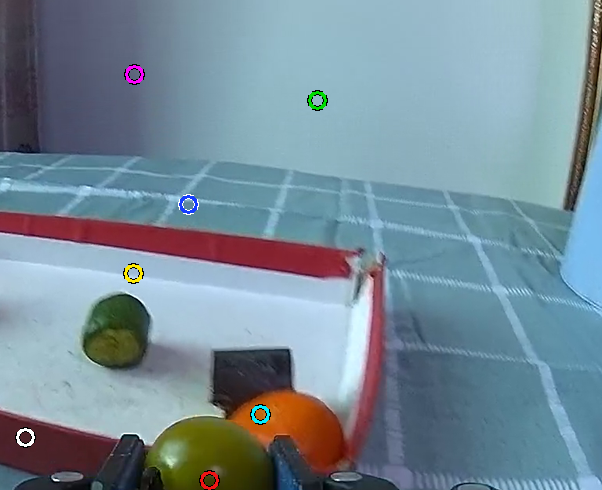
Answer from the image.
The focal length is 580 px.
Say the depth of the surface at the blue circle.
52.6cm, roughly.
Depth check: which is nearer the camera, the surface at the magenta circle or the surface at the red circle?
That's the surface at the red circle.
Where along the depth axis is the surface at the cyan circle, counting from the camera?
Depth: 20.0cm.
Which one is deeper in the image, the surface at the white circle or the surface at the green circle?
The surface at the green circle is further away.
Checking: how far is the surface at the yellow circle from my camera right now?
36.5cm from the camera.
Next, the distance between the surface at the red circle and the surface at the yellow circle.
That's roughly 26.4cm.
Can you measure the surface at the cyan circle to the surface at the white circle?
They're about 8.6cm apart.
